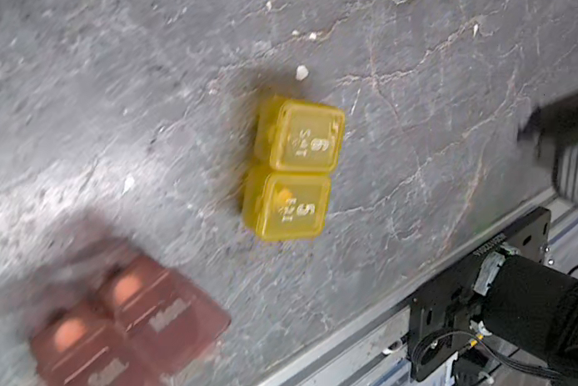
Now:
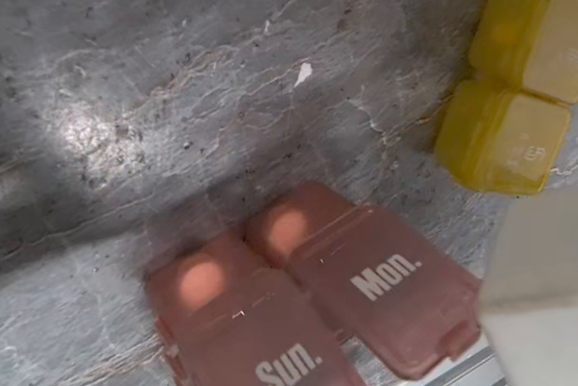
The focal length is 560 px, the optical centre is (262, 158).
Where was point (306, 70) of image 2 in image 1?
[129, 182]
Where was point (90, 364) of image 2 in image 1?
out of view
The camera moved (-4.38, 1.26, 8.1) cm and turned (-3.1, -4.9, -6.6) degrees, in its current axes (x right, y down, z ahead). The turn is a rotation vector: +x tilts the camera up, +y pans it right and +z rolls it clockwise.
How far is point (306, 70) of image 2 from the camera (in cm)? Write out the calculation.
In image 1: (129, 182)
Lens distortion: small, but non-square pixels can throw off triangulation
Estimated depth ≈ 14.0 cm
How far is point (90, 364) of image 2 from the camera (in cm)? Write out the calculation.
In image 1: out of view, so can't triangulate
Estimated depth ≈ 13.3 cm
